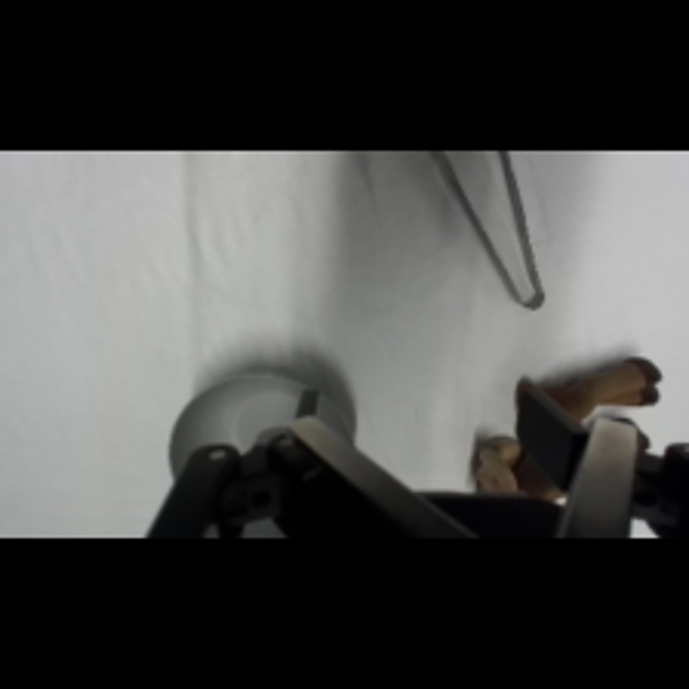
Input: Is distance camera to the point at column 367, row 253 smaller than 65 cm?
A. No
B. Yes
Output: B
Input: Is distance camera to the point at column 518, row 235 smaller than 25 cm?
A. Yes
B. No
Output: B
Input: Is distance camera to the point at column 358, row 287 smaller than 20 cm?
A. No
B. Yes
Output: A
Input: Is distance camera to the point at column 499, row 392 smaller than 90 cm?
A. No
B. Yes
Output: B
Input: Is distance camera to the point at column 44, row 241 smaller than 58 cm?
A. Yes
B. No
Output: A
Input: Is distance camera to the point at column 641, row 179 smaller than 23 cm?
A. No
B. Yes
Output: A
